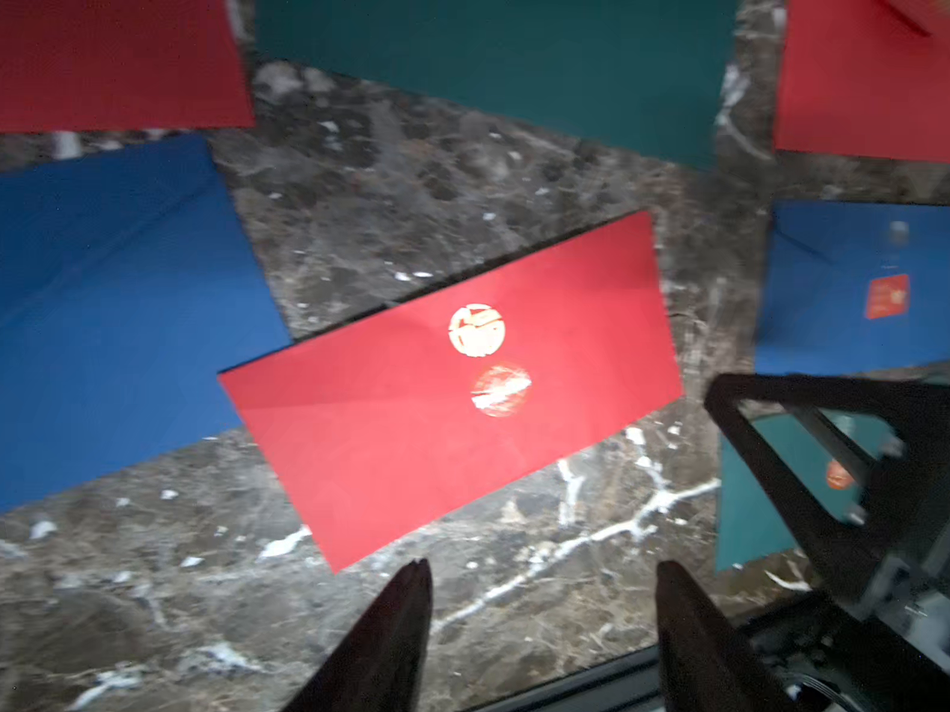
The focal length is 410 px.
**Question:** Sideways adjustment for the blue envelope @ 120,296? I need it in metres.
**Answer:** left: 0.164m

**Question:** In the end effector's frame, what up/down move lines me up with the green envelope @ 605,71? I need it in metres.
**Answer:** up: 0.113m

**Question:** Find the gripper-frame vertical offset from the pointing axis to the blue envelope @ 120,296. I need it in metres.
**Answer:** up: 0.033m

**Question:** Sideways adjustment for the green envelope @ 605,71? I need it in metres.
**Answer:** right: 0.036m

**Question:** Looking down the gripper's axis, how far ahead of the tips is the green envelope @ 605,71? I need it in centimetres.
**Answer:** roughly 17.6cm

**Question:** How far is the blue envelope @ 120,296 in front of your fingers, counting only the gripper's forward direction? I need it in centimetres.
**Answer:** roughly 9.1cm

